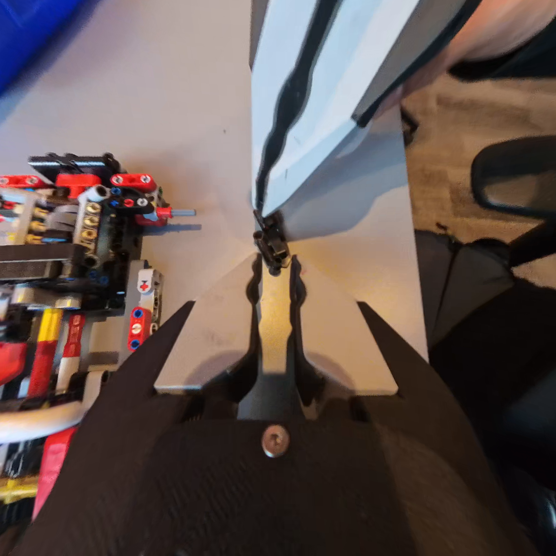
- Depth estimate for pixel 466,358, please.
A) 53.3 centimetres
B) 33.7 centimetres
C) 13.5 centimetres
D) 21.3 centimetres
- D)
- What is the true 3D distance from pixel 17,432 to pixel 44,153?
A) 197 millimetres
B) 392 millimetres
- A)
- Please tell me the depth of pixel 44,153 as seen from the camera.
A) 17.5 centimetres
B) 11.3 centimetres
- A)
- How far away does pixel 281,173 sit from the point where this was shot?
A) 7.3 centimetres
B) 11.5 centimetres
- B)
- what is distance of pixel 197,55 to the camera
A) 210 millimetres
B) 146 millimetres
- A)
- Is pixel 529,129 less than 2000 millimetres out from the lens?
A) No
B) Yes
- B)
